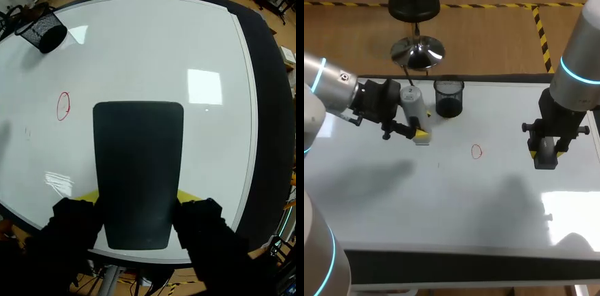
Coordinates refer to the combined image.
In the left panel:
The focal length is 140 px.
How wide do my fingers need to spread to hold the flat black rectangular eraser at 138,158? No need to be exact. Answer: Maybe 2 inches.
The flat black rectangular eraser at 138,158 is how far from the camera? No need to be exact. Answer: 3 inches or so.
